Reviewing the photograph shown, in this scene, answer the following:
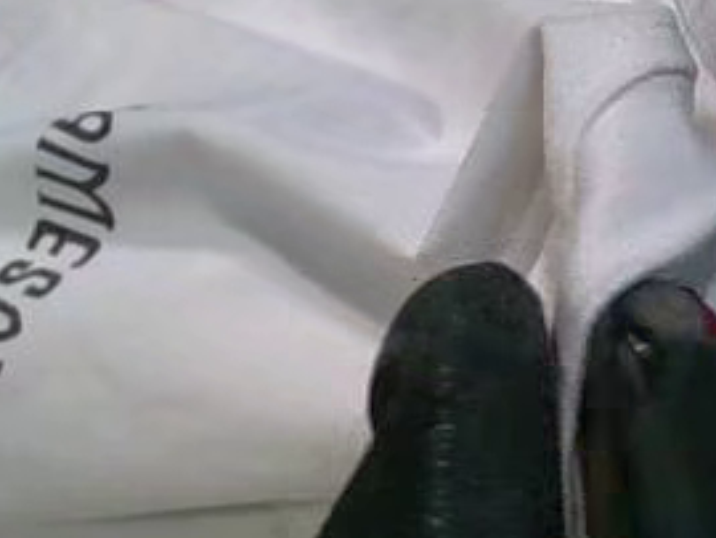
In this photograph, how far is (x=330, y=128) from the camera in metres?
0.159

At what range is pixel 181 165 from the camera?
159 mm

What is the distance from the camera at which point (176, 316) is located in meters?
0.152

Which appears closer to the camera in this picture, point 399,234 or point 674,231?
point 674,231

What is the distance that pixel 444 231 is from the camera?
128 millimetres

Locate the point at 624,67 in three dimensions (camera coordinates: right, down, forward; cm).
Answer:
(2.7, -2.0, 10.5)

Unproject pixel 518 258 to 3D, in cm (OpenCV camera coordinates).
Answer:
(1.8, -0.1, 11.7)

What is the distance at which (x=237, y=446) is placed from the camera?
138 millimetres

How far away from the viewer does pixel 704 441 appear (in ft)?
0.223

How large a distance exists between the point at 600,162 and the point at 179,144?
0.254ft

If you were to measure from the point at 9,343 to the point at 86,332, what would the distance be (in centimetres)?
1.4

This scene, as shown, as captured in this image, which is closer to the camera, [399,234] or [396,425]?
[396,425]

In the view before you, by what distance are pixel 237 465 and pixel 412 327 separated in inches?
2.43

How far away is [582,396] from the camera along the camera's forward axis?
0.084 m

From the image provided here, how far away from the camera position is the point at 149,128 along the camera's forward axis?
163mm

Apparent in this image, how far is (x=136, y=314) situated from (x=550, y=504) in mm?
100

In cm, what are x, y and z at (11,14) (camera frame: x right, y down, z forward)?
(-8.5, -6.3, 27.3)

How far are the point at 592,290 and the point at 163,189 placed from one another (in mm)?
88

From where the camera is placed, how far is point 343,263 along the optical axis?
14.1cm

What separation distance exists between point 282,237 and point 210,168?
0.016 metres
